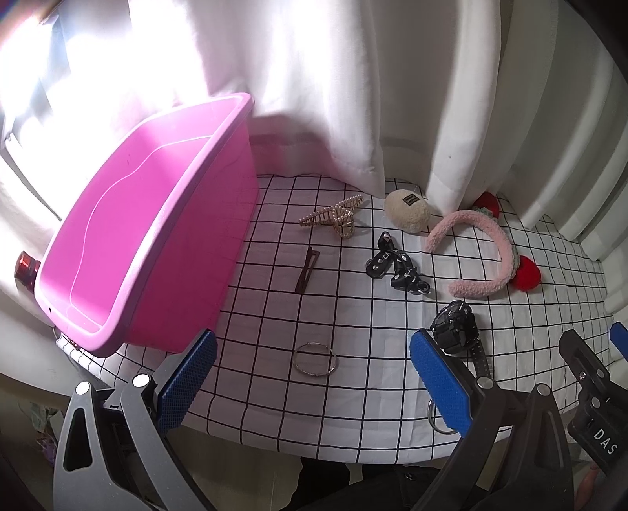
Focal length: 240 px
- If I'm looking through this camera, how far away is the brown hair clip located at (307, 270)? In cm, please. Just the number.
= 33.9
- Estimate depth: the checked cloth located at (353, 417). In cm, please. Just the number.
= 23.8
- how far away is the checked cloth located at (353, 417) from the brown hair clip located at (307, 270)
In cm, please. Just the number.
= 20.5
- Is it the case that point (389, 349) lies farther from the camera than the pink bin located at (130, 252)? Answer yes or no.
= No.
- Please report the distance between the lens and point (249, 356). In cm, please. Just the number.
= 28.5
